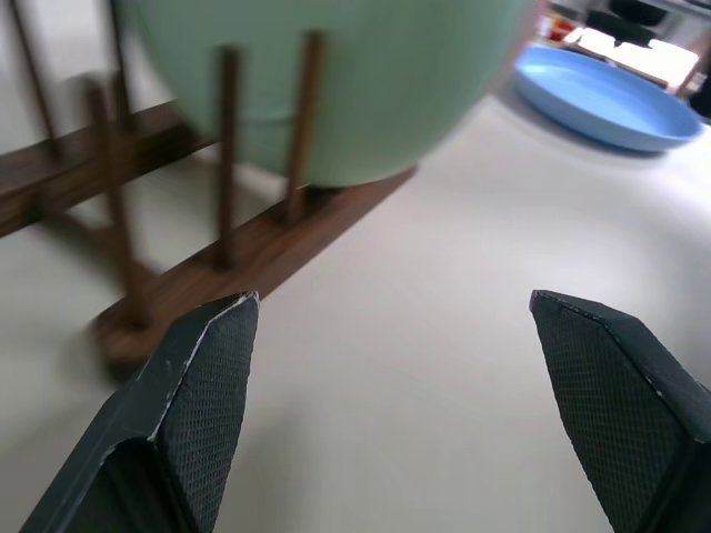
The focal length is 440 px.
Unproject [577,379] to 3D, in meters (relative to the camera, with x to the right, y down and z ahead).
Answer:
(0.042, 0.021, 0.084)

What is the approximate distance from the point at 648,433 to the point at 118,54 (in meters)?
0.234

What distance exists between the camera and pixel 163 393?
6.1cm

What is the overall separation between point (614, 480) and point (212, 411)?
0.221 ft

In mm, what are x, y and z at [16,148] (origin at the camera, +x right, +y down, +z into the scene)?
(-166, -59, 210)

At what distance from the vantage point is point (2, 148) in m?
0.208

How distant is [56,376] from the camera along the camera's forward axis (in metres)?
0.137

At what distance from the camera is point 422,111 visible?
6.03 inches

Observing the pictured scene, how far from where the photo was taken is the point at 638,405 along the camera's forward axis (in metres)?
0.065

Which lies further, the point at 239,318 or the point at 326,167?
the point at 326,167

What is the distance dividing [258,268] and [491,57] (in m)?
0.111

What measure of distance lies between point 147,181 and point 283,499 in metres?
0.168

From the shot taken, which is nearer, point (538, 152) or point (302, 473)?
point (302, 473)

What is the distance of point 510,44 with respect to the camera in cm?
14.3

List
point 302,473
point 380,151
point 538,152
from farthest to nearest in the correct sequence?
point 538,152 > point 380,151 > point 302,473

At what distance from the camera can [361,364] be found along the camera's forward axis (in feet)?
0.549

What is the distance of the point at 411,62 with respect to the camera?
138mm
